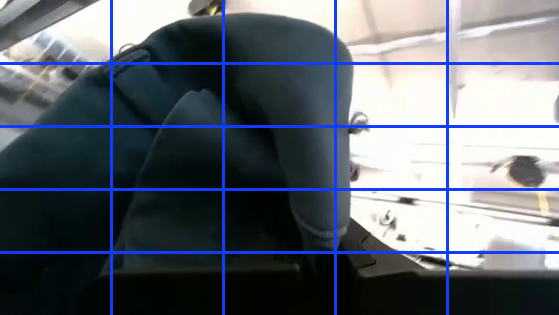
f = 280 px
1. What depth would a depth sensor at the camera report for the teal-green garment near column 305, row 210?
3.3 inches
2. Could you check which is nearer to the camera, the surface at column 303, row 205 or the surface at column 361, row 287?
the surface at column 361, row 287
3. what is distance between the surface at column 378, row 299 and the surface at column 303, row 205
1.5 inches
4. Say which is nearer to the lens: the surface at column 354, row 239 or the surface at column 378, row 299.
the surface at column 378, row 299
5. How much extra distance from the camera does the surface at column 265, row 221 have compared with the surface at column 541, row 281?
2.7 inches
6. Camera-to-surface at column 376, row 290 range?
1.9 inches
